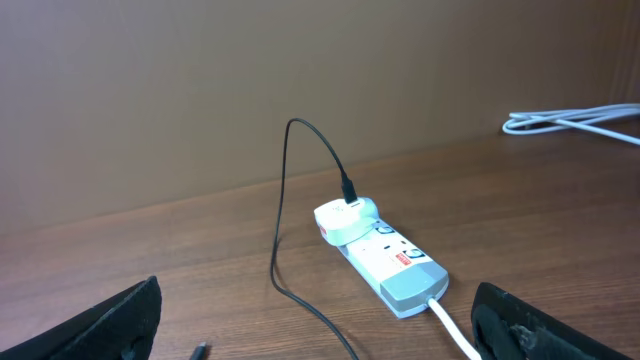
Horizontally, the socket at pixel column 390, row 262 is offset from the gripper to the right.
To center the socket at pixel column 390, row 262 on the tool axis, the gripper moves 2.9 inches to the right and 5.7 inches down.
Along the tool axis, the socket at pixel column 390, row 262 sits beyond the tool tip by 7.7 inches.
